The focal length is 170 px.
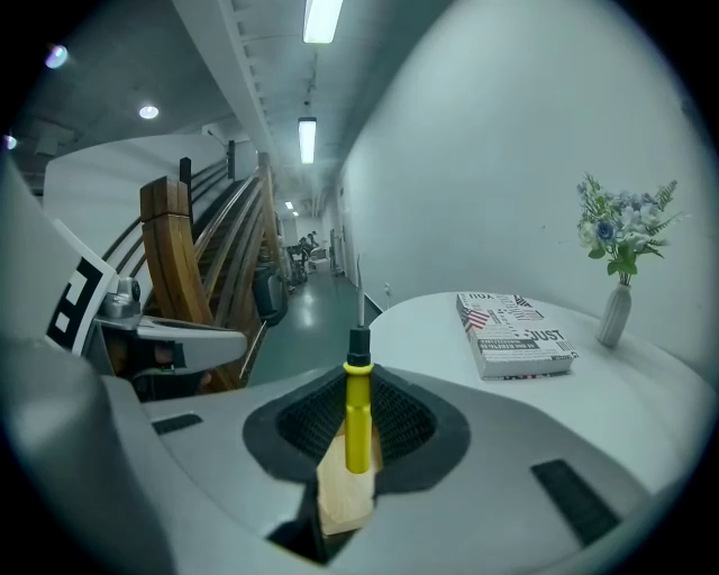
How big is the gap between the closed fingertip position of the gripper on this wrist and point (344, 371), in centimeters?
0.5

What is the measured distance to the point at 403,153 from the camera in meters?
0.949

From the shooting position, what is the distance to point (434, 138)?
2.197 ft

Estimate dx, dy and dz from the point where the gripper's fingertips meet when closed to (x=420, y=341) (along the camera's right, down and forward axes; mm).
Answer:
(122, 52, 194)

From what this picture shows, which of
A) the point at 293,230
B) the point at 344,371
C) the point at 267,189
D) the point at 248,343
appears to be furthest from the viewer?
the point at 293,230

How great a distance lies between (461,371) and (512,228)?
1.768 feet

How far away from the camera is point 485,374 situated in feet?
0.623

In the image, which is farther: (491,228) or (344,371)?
(491,228)

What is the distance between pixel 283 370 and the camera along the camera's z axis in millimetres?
1197

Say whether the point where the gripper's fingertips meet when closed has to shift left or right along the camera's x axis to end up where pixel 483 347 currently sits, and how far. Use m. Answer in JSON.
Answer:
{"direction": "right", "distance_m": 0.190}

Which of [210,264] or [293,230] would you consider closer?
[210,264]

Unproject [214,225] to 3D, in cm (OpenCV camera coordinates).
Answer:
(-86.7, -36.3, 80.1)

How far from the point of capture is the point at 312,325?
1853mm

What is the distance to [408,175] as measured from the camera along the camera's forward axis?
3.181ft

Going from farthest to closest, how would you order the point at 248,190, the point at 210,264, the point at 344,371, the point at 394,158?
the point at 248,190
the point at 394,158
the point at 210,264
the point at 344,371

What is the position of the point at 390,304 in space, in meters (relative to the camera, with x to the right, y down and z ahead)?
(0.293, 0.181, 1.590)

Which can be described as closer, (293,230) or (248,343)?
(248,343)

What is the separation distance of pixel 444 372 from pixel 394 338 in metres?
0.117

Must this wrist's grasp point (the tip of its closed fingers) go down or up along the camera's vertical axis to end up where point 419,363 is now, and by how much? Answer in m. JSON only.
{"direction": "down", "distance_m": 0.070}

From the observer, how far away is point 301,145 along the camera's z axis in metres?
1.793

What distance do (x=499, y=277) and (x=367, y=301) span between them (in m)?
1.843

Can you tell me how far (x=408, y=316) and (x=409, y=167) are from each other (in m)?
1.002

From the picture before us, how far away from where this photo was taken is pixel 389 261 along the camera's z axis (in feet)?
4.864

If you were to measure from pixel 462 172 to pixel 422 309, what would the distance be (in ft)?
2.082

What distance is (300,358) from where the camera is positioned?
133.0 centimetres

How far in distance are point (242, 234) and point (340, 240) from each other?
2.473m

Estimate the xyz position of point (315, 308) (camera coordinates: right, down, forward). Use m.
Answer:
(-0.612, 0.310, 2.295)
